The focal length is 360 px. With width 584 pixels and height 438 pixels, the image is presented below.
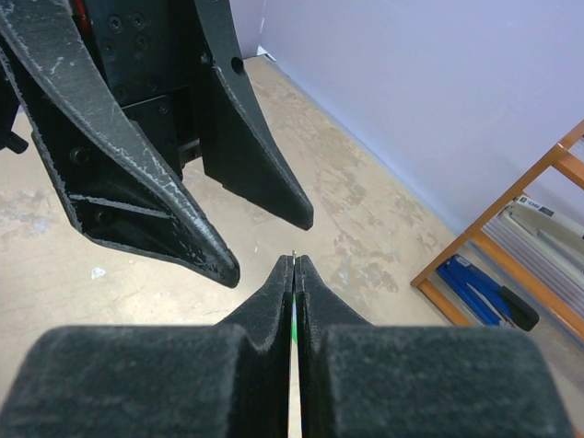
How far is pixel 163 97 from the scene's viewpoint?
17.3 cm

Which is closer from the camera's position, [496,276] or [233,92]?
[233,92]

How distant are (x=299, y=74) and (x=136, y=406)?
87.3cm

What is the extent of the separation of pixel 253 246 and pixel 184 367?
0.519 metres

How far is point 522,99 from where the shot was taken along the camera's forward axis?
51.7cm

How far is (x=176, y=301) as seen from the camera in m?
0.473

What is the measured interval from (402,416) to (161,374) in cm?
2.1

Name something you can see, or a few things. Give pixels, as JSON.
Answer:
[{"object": "green-headed key", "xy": [294, 322]}]

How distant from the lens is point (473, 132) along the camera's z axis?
591mm

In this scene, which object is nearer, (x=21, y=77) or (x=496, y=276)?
(x=21, y=77)

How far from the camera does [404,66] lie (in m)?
0.635

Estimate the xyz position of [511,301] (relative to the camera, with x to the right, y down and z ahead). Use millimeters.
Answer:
(319, 120, 514)

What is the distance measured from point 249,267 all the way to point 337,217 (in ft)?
0.594

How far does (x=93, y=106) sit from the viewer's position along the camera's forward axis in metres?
0.125

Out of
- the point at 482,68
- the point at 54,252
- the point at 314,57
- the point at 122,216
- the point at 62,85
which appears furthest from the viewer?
the point at 314,57

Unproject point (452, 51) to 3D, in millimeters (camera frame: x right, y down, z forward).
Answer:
(253, -265, 564)

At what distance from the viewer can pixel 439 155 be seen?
651mm

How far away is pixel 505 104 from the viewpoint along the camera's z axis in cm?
53.7
